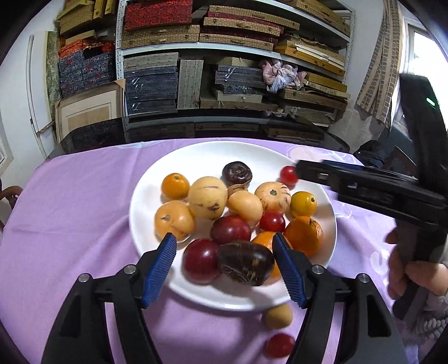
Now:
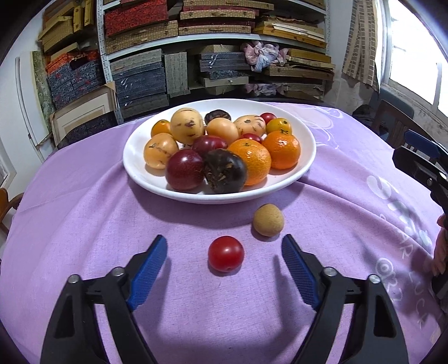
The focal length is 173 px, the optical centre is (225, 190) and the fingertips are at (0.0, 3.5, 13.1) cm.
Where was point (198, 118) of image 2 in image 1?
[223, 197]
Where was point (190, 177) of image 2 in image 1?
[209, 274]
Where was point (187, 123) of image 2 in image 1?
[210, 206]
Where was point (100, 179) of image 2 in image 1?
[102, 236]
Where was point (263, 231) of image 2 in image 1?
[272, 325]
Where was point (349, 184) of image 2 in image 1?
[354, 264]
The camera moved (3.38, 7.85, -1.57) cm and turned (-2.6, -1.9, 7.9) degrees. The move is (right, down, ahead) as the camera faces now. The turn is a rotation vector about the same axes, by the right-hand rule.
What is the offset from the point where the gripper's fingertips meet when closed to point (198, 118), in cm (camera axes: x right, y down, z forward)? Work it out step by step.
Same point in image 1: (223, 197)
Lens distortion: too large to triangulate
Estimated depth ≈ 17.8 cm
Right of the camera ≈ -3.0 cm
Down from the camera ≈ -8.1 cm
Offset = (right, down, depth) − fingertips = (-3.0, -8.1, 17.8) − (0.0, 3.5, 13.1) = (-3.0, -11.6, 4.7) cm
Is that point where the fingertips would close? no
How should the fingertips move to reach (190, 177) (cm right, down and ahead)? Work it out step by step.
Same point in image 1: (209, 274)
Lens distortion: too large to triangulate
Estimated depth ≈ 15.5 cm
Right of the camera = (x − centre x) × depth ÷ focal length = (190 − 225) × 15.5 ÷ 173 = -3.1 cm
Down from the camera = (y − centre y) × depth ÷ focal length = (177 − 190) × 15.5 ÷ 173 = -1.2 cm
Offset = (right, down, depth) − fingertips = (-3.1, -1.2, 15.5) − (0.0, 3.5, 13.1) = (-3.1, -4.7, 2.4) cm
Is that point where the fingertips would close? no
